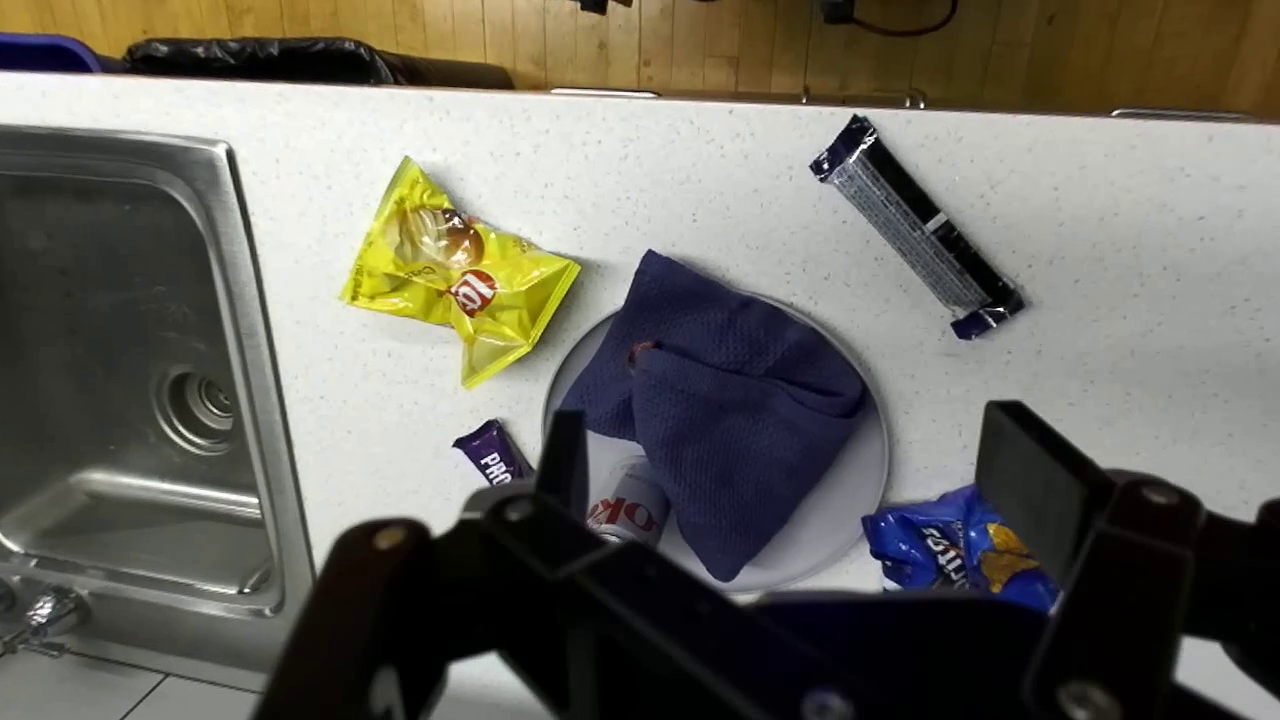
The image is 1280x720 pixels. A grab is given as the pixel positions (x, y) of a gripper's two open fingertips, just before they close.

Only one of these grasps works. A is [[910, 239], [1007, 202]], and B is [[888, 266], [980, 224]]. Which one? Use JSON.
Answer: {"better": "B", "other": "finger_hits_object"}

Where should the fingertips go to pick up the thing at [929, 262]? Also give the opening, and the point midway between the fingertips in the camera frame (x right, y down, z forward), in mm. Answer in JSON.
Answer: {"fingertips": [[881, 258], [955, 199]], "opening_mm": 58, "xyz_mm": [176, -80, 476]}

